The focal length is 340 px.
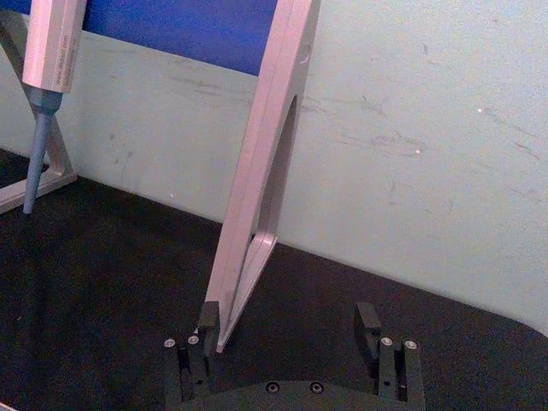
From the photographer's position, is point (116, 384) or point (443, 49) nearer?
point (116, 384)

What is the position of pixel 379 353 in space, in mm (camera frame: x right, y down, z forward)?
(43, 58, 133)

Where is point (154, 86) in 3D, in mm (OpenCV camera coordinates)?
(-135, -137, 385)

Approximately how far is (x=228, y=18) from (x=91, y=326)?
0.829ft

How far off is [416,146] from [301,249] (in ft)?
0.581

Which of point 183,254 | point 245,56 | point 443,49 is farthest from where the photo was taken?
point 183,254

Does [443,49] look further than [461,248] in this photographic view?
No

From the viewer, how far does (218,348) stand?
26.7 cm

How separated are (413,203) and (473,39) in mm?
160

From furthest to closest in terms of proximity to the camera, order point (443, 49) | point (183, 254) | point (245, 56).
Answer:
point (183, 254), point (443, 49), point (245, 56)

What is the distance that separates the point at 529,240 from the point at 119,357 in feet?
1.321

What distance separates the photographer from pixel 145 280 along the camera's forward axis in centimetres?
32.1

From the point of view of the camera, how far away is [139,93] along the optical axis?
15.52 inches

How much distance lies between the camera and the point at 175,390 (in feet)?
0.388

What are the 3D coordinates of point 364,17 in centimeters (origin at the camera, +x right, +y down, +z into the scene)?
(8.3, -17.0, 30.2)

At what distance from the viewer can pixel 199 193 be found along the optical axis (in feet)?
1.415

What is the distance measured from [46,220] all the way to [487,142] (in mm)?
463

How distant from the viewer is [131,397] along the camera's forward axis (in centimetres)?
22.8

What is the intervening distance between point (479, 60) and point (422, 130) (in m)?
0.074

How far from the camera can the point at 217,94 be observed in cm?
37.0

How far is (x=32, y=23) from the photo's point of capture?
21.6 cm

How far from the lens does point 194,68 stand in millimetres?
365
